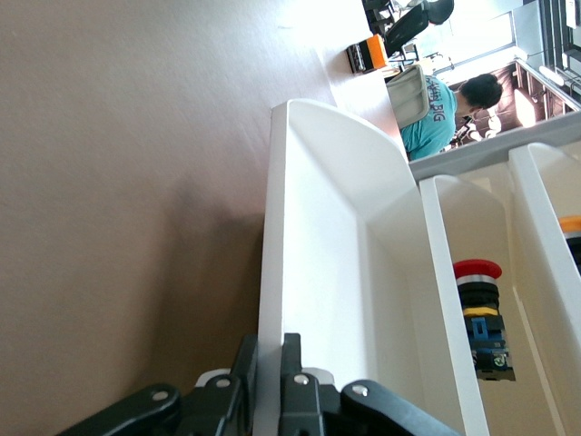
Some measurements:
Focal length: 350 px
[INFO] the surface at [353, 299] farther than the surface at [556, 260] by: 5 centimeters
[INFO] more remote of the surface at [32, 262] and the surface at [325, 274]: the surface at [325, 274]
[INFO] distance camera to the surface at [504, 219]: 29 centimeters
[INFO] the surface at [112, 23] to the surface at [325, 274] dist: 21 centimeters
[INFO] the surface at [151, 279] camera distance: 21 centimeters
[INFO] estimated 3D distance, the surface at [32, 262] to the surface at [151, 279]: 6 centimeters
